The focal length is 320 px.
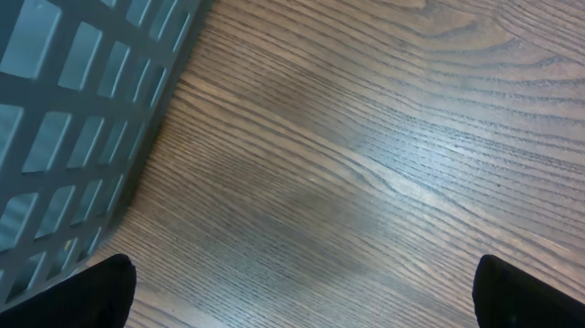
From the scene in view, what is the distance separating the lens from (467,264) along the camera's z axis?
0.229 metres

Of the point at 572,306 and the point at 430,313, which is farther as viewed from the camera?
the point at 430,313

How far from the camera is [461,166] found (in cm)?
22.7

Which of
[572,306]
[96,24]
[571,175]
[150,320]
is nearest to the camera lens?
[572,306]

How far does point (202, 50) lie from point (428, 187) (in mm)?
197

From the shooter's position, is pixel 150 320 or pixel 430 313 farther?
pixel 150 320

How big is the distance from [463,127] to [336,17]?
0.404ft

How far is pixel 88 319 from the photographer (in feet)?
0.245

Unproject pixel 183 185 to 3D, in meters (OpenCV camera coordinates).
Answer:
(-0.084, 0.016, 0.251)

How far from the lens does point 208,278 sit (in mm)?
250

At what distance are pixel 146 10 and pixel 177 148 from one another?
117 millimetres

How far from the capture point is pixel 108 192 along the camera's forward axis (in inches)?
7.78

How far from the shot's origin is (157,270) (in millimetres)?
255

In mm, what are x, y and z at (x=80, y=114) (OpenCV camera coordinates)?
(-91, -22, 139)

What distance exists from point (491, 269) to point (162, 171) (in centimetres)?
22.9

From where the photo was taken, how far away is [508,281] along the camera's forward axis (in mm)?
77

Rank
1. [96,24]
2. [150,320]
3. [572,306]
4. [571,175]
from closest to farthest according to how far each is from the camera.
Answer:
1. [572,306]
2. [96,24]
3. [571,175]
4. [150,320]

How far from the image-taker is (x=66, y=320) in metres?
0.068

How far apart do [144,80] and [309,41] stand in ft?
0.393

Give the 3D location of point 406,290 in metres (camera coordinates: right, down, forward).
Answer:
(0.084, 0.093, 0.234)

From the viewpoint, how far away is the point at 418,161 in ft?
0.756
